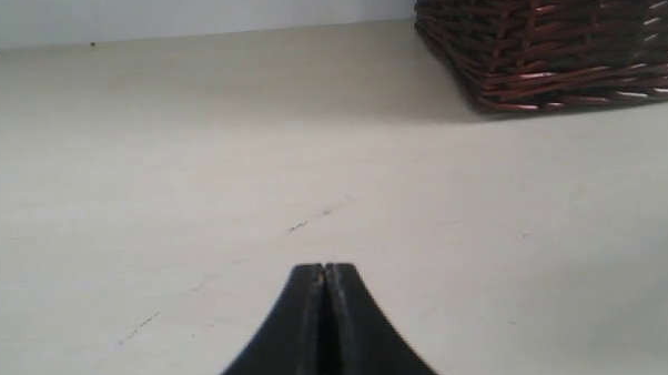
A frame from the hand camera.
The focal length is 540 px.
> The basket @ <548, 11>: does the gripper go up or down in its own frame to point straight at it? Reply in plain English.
For pointing at the basket @ <548, 11>, the required vertical shift in the tool frame is up.
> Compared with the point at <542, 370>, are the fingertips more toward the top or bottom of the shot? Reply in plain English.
The fingertips are nearer the top of the shot than the point at <542, 370>.
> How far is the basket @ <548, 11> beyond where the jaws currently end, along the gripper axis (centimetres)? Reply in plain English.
The approach-axis offset between the TCP and the basket @ <548, 11> is 32.9 centimetres.
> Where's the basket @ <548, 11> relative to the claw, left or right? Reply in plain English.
From the hand's current position, the basket @ <548, 11> is to the right.
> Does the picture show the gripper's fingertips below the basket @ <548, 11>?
Yes.
